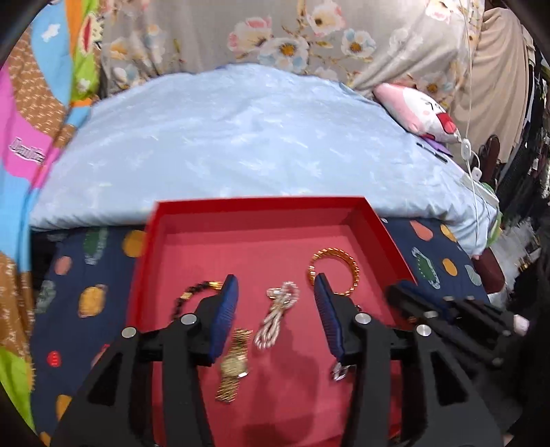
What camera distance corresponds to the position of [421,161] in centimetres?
44.5

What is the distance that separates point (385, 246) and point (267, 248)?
0.423 ft

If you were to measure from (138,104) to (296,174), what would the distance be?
1.744 feet

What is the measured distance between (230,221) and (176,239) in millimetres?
65

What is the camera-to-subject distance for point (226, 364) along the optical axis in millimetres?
136

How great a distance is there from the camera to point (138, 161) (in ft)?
0.83

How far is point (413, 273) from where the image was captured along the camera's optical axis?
8.94 inches

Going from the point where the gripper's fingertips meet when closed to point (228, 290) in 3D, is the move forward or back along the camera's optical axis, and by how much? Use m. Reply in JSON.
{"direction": "back", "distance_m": 0.027}

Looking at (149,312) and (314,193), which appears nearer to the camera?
(149,312)

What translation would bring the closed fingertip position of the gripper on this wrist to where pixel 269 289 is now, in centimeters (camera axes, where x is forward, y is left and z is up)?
(6.4, 0.5, -2.8)

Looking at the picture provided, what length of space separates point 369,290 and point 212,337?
0.19 meters

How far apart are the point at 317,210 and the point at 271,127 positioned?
231mm

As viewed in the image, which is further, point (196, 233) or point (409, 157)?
point (409, 157)

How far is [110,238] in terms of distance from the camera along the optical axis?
0.660ft

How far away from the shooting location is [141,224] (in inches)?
8.60

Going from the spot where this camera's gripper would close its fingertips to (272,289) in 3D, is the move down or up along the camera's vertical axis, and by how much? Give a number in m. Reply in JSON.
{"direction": "down", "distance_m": 0.027}

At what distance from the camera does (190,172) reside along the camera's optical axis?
251 mm

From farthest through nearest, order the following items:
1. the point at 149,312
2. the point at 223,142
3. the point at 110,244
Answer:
1. the point at 223,142
2. the point at 110,244
3. the point at 149,312

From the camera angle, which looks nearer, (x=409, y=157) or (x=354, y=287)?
(x=354, y=287)

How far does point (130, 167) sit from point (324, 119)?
461 millimetres

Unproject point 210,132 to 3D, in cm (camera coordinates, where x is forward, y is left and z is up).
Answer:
(33.5, 11.3, 15.9)

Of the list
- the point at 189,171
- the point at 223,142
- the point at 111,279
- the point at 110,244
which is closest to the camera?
the point at 111,279

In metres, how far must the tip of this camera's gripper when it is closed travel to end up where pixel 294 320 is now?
0.07

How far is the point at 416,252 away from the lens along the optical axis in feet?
0.82

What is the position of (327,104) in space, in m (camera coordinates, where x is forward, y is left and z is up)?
(0.644, -0.185, 0.421)

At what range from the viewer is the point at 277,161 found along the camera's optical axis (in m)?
0.29

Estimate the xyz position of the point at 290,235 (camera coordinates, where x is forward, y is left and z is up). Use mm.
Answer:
(245, -18, -14)
